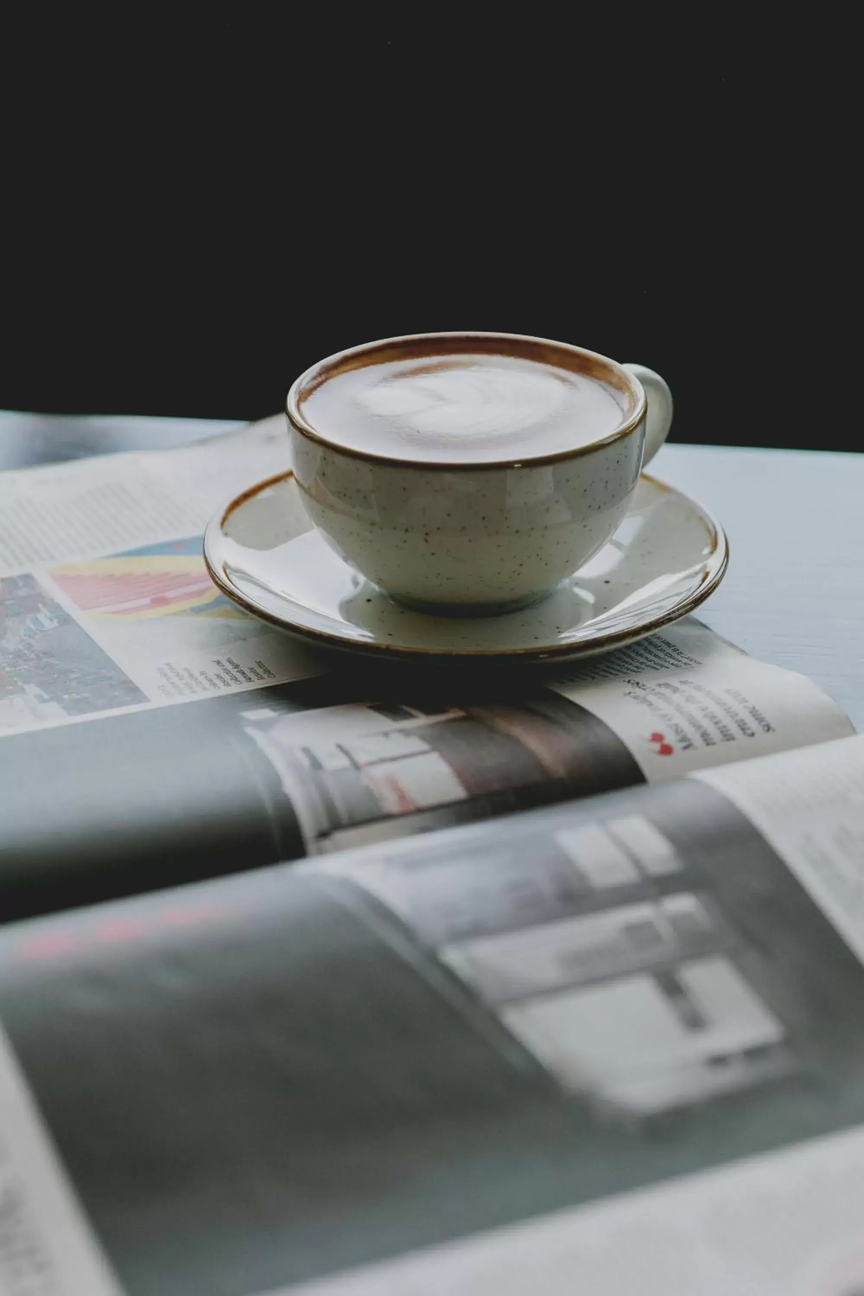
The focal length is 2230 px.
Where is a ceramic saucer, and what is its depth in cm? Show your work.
Location: (547, 629)
Endpoints: (213, 578), (714, 586)
Apparent span = √((714 - 213)² + (586 - 578)²) = 501 px
Real span ≈ 15.1 cm
Depth = focal length × real span / apparent span = 2230 × 15.1 / 501 = 67.2 cm
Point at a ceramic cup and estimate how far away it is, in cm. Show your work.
Location: (482, 499)
Endpoints: (309, 512), (655, 452)
Apparent span = √((655 - 309)² + (512 - 452)²) = 351 px
Real span ≈ 10.0 cm
Depth = focal length × real span / apparent span = 2230 × 10.0 / 351 = 63.5 cm
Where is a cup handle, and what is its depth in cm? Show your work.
Location: (654, 408)
Endpoints: (643, 364), (650, 460)
Apparent span = √((650 - 643)² + (460 - 364)²) = 96 px
Real span ≈ 3.0 cm
Depth = focal length × real span / apparent span = 2230 × 3.0 / 96 = 69.7 cm
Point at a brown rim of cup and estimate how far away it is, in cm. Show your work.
Location: (466, 347)
Endpoints: (290, 389), (640, 386)
Apparent span = √((640 - 290)² + (389 - 386)²) = 350 px
Real span ≈ 10.7 cm
Depth = focal length × real span / apparent span = 2230 × 10.7 / 350 = 68.2 cm
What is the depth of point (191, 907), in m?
0.540
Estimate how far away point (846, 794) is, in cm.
57.2
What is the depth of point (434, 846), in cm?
56.0
